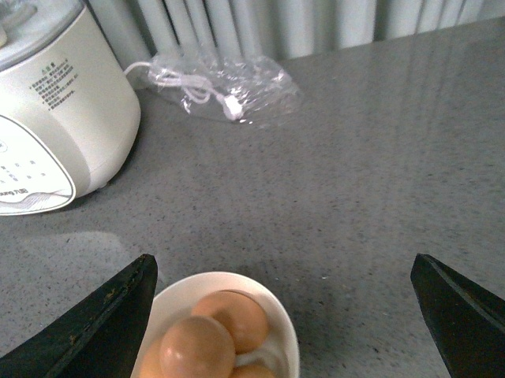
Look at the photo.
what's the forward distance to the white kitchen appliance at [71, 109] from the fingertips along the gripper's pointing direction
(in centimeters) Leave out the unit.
22.6
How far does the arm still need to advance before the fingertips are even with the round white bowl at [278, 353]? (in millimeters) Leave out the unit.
51
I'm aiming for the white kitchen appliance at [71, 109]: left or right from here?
left
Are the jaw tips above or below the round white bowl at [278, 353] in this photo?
above
